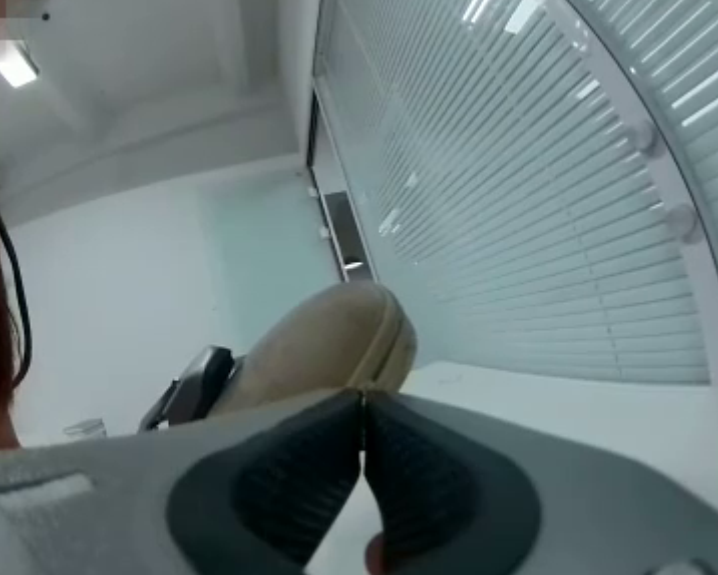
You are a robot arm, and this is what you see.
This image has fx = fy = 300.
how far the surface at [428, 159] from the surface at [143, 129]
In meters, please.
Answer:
I'd say 2.851 meters.
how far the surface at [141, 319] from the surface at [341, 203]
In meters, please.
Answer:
I'd say 1.787 meters.
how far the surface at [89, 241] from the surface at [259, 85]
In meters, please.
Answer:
I'd say 2.086 meters.
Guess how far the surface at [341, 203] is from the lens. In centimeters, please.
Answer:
Close to 232.6 centimeters.
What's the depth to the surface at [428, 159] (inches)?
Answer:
Looks like 27.3 inches.
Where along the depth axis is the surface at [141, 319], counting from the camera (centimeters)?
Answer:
200.9 centimeters from the camera.
